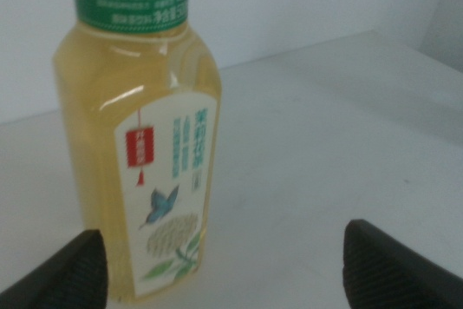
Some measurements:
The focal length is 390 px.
[request] the bottle at (146,145) less than 7 centimeters from the end effector fingertips
[reply] yep
